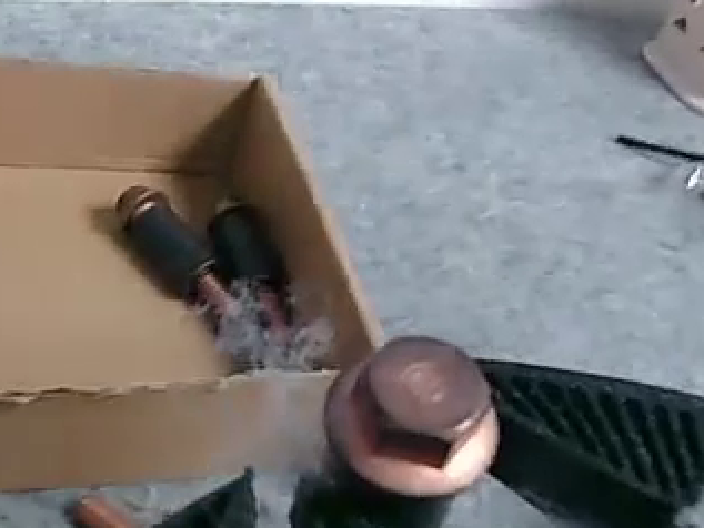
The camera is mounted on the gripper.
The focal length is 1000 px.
The surface at (180,147) — depth in centimetres? Round it. Use a full sentence.
The camera is separated from the surface at (180,147) by 41 centimeters.

Which is at less depth: the surface at (629,174) or the surface at (161,418)? Use a full sentence.
Between the surface at (629,174) and the surface at (161,418), the one that comes first in depth is the surface at (161,418).

Camera-to-surface at (47,158) range in centimetres? Round it. Use a full sentence.
The camera is separated from the surface at (47,158) by 39 centimeters.

I'm trying to figure out if the surface at (5,143) or the surface at (689,151) is closer to the camera. Which? Use a full sentence.
From the camera's viewpoint, the closer of the surface at (5,143) and the surface at (689,151) is the surface at (5,143).

Judging from the image, how far is the surface at (161,418) from the surface at (5,143) in centimetres? Round it. Use a full sentence.
distance from the surface at (161,418) to the surface at (5,143) is roughly 15 centimeters

